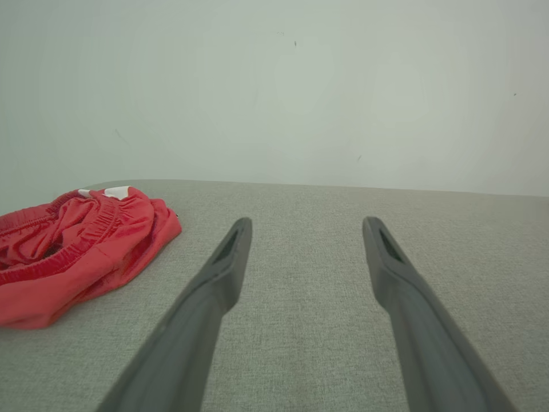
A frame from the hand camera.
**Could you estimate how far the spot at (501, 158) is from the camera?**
It's 26.6 inches away.

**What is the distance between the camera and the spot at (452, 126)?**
It's roughly 25.3 inches from the lens.

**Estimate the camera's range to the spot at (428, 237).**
Close to 12.8 inches.

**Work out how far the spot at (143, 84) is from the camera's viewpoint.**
24.4 inches from the camera.

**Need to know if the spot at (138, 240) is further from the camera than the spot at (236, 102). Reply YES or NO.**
NO.

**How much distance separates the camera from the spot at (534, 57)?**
I'd say 22.4 inches.

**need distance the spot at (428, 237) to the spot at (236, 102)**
That's roughly 19.3 inches.

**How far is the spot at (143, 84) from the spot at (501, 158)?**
About 35.3 inches apart.

